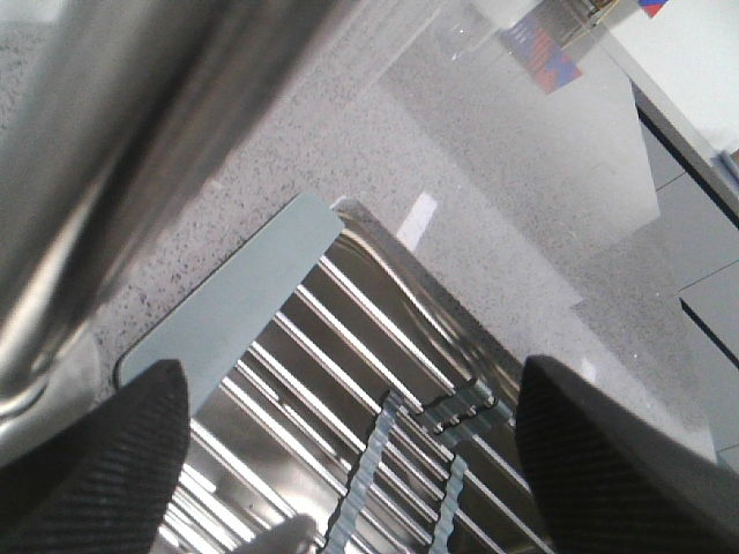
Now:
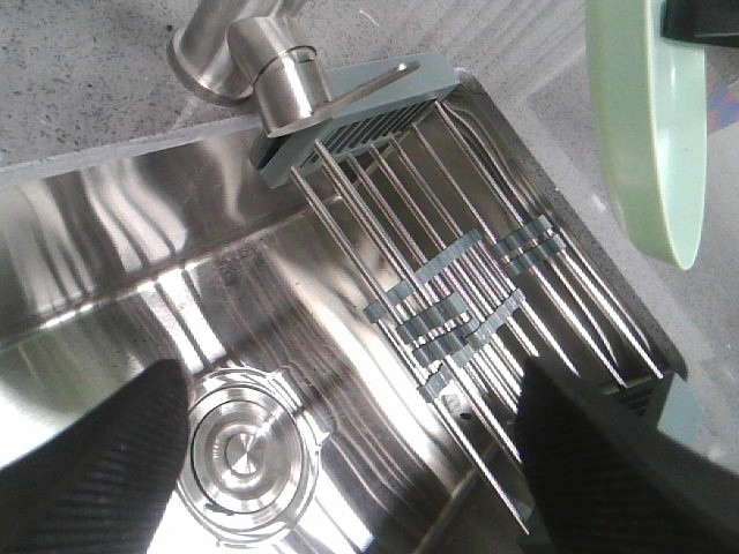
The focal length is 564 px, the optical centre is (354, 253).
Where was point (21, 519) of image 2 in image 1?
on the gripper
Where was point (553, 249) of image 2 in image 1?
[498, 418]
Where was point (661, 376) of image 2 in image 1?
hidden
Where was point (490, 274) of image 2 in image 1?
[423, 462]
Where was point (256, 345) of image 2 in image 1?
out of view
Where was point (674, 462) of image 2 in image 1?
on the gripper
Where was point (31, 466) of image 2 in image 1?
on the gripper
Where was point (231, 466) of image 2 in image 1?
out of view
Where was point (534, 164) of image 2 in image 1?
[450, 295]
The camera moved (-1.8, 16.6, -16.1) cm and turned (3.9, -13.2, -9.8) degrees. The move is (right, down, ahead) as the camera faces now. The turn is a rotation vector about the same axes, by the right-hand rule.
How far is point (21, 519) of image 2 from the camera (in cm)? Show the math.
Same point in image 1: it moves with the camera, so can't triangulate
Depth ≈ 6.1 cm
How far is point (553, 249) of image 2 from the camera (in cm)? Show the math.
Same point in image 1: (498, 418)
Lens distortion: small
Without the rotation = (498, 418) rotated by (-3.9, 13.2, 9.8) degrees = (614, 514)
Disparity in y = 514 - 249 = 265 px
Pixels from centre = 514 - 253 = 261 px
Depth = (focal length * move down - pixels from centre * move ahead) / disparity = (564 * 16.6 - 261 * (-16.1)) / 265 = (9362.4 - (-4202.1)) / 265 = 13564.5 / 265 = 51.2 cm
